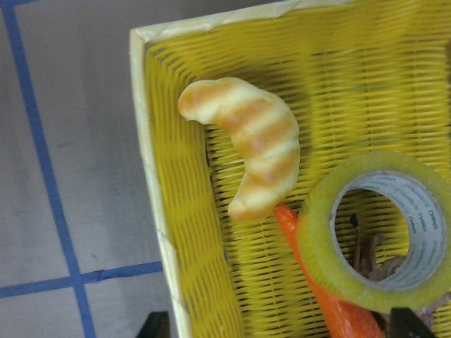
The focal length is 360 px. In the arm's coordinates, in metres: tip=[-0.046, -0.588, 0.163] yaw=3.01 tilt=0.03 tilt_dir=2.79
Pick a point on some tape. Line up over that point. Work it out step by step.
Tape: at (428, 204)
Where the gripper would land: (261, 236)
Error right in the picture ≈ 0.118 m
Error up in the picture ≈ 0.032 m
Picture right, in the arm's axes = (cos(yaw), sin(yaw)) = (cos(3.01), sin(3.01)) = (-0.991, 0.131)
Picture up, in the arm's axes = (-sin(yaw), cos(yaw)) = (-0.131, -0.991)
Move = error right × picture right + error up × picture up = 0.118 × (-0.991, 0.131) + 0.032 × (-0.131, -0.991) = (-0.121, -0.016) m
New position = tip + move = (-0.046, -0.588) + (-0.121, -0.016) = (-0.167, -0.604) m
Distance to move = √((-0.121)² + (-0.016)²) = 0.122 m
Lined up to begin with (within 0.02 m)? 0.122 ≥ 0.02, so no
